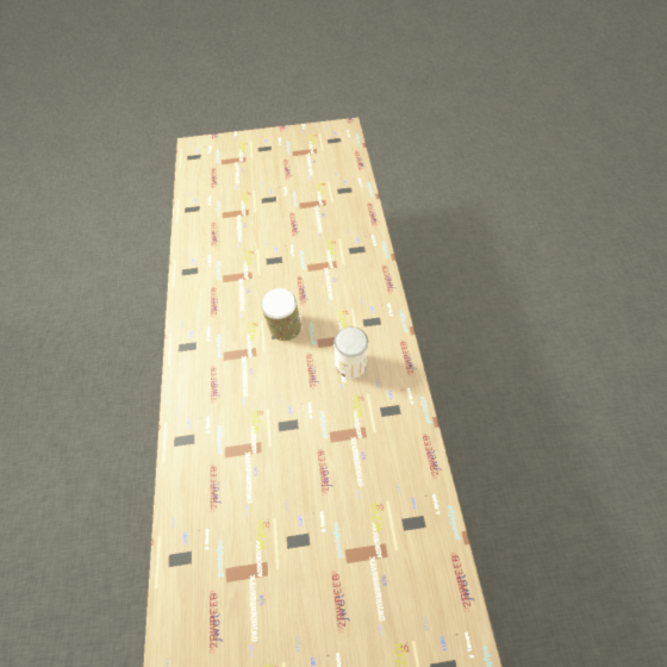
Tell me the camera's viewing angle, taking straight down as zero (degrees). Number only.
27

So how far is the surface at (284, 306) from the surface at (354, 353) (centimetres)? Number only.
18

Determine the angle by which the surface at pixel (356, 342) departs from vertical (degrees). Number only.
90

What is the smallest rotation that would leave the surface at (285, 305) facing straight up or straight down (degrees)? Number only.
1

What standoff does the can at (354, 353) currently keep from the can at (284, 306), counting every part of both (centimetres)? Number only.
11

